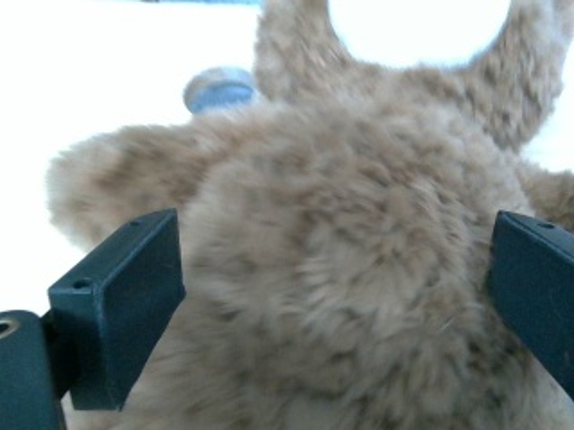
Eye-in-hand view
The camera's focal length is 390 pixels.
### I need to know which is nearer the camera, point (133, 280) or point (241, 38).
Point (133, 280)

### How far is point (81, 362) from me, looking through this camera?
7 centimetres

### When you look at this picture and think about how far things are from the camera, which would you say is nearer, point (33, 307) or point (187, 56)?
Point (33, 307)

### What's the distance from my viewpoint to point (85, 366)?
7 centimetres

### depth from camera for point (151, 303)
8 centimetres

